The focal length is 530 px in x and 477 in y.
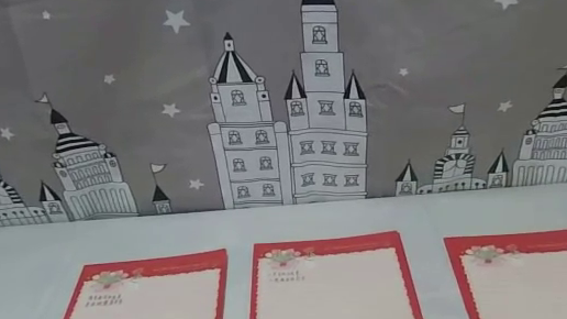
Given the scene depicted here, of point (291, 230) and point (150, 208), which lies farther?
point (150, 208)

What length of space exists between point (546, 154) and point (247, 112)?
0.377 meters

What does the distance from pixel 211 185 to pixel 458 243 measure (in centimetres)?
31.1

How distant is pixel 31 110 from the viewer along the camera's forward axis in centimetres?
60.4

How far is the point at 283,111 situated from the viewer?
2.045 feet

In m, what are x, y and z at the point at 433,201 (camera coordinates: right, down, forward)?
(0.189, 0.059, 0.665)

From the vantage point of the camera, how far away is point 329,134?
64.3 centimetres

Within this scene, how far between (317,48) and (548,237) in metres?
0.348

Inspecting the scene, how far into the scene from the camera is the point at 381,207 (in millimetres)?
665

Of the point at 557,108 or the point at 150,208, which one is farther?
the point at 150,208

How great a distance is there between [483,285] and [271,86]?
329 millimetres

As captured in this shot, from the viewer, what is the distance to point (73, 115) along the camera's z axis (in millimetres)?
616

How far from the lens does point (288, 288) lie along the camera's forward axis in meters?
0.557

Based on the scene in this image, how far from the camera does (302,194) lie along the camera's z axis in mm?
692

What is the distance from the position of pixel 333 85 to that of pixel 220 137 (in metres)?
0.151

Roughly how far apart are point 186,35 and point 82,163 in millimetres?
223

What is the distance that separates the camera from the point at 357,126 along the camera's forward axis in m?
0.628

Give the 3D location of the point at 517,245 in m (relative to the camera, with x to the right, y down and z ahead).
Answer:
(0.261, 0.107, 0.583)

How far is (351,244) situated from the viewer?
605 millimetres

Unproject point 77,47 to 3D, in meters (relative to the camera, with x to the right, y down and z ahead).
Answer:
(-0.219, -0.132, 0.577)
